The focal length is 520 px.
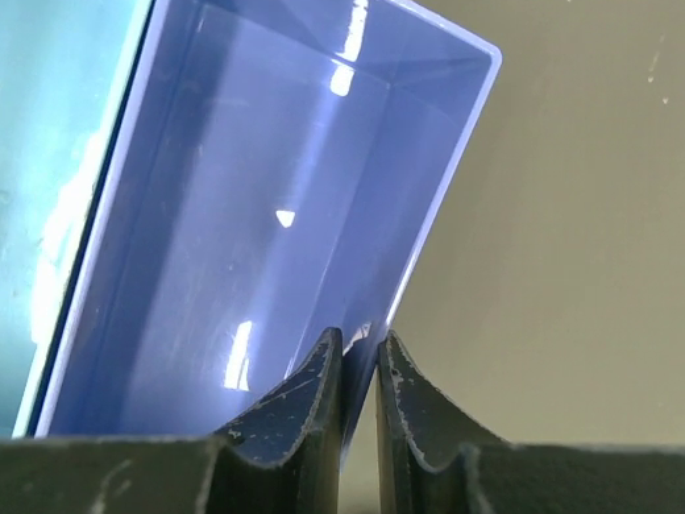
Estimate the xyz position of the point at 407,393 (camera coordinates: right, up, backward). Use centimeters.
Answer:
(1.2, -2.5, -9.4)

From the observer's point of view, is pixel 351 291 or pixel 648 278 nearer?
pixel 351 291

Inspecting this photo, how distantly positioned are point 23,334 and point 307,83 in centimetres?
12.4

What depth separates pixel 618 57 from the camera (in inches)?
8.02

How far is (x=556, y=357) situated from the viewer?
22.8 centimetres

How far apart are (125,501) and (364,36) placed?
0.451ft

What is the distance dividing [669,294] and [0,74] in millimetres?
276

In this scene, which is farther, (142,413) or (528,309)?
(528,309)

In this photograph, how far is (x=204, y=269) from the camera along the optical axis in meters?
0.180

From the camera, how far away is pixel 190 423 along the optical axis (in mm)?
192

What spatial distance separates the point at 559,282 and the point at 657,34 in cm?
11.0

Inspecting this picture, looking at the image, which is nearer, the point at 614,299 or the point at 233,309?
the point at 233,309

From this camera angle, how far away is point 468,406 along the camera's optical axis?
0.224 metres

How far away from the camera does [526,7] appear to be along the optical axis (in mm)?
192

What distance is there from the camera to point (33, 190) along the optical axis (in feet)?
0.539

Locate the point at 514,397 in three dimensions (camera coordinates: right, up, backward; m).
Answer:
(0.078, -0.064, -0.228)

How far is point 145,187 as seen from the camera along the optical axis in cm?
16.8

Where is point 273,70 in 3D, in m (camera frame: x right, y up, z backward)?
(-0.022, 0.061, -0.172)

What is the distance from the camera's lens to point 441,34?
0.122 m

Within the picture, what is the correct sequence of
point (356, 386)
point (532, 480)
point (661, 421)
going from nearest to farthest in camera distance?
1. point (532, 480)
2. point (356, 386)
3. point (661, 421)

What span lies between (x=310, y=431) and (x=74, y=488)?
4.8 cm

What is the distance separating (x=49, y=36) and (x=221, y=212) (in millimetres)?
71

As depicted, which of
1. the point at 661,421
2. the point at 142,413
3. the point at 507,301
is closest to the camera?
the point at 142,413
